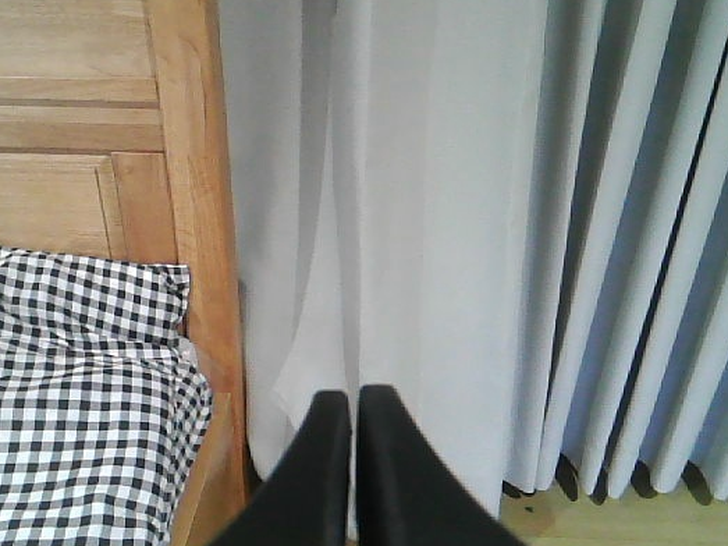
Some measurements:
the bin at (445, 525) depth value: Not in the image.
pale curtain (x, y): (479, 209)
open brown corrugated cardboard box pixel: Not in this picture.
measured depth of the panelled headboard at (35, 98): 79.9 centimetres.
